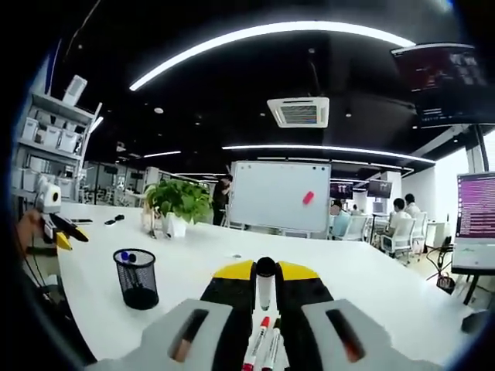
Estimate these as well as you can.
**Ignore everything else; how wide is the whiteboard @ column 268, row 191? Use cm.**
58.9 cm

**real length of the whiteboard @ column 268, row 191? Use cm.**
91.8 cm

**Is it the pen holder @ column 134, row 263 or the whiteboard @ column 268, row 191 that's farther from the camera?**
the whiteboard

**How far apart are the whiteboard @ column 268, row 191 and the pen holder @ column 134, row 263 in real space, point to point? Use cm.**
133.1 cm

